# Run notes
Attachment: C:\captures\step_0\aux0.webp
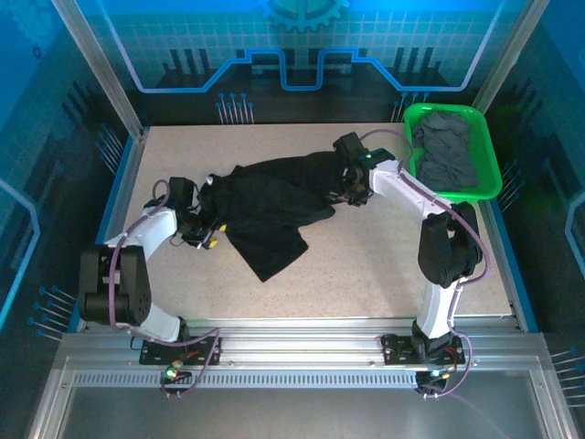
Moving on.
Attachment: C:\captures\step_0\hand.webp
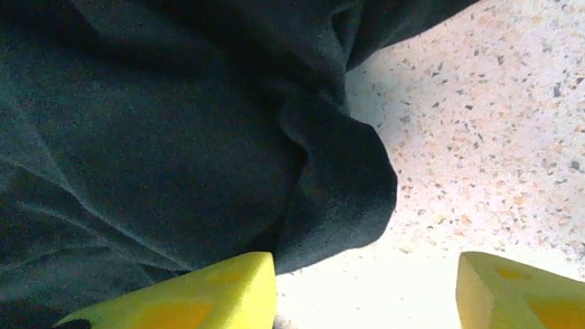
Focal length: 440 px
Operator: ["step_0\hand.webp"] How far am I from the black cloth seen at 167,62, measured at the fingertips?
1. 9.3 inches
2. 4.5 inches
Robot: 2
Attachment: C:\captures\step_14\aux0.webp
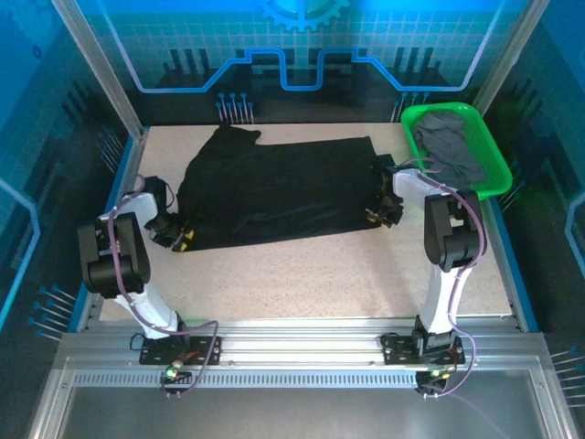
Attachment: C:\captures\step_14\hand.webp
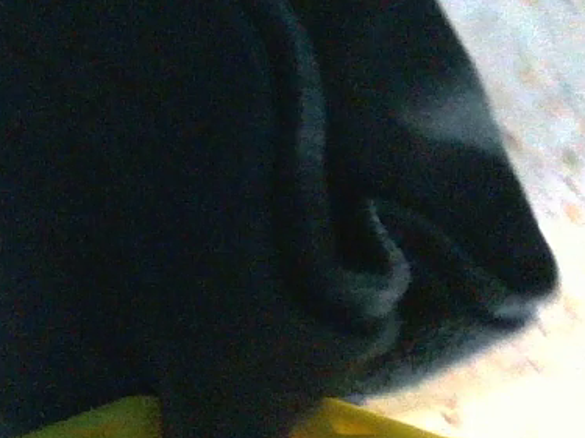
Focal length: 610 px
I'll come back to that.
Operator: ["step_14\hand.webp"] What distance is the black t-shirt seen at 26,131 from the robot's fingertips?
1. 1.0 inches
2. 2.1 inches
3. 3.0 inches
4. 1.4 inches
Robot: 2
